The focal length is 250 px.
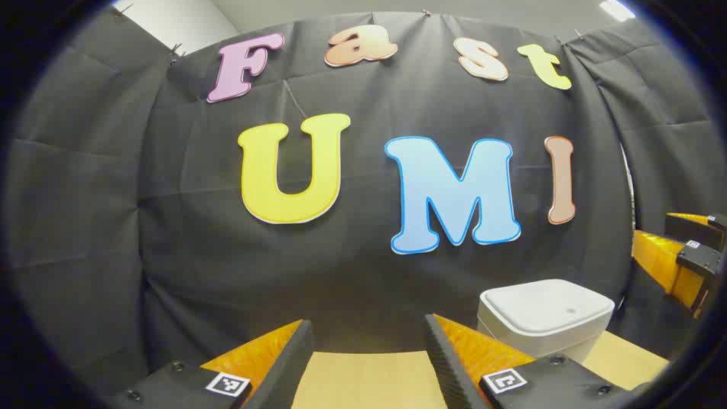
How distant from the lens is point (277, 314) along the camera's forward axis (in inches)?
24.39

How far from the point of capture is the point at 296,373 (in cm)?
9.4

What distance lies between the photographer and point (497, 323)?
0.317m

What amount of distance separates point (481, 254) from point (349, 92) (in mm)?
578

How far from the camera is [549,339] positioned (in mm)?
215

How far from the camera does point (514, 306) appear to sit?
35.2 centimetres

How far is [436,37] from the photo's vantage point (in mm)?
577

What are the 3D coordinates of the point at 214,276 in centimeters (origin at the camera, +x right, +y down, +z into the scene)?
(-46.3, 24.6, 62.4)

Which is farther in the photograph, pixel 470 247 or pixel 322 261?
pixel 322 261

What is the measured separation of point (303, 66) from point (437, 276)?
2.512ft

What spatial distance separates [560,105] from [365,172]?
626mm

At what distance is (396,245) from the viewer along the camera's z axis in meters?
0.558

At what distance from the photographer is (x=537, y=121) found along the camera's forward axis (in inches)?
19.61

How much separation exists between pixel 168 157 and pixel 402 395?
1094 mm

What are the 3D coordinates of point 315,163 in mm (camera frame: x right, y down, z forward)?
(-121, -116, 599)

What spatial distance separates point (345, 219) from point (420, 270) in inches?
9.22

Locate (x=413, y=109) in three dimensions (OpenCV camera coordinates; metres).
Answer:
(0.126, -0.274, 0.569)

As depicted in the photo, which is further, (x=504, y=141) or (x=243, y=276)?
(x=243, y=276)

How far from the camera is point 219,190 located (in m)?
0.636

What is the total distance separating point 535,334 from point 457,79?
2.290 ft

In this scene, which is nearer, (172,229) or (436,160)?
(436,160)
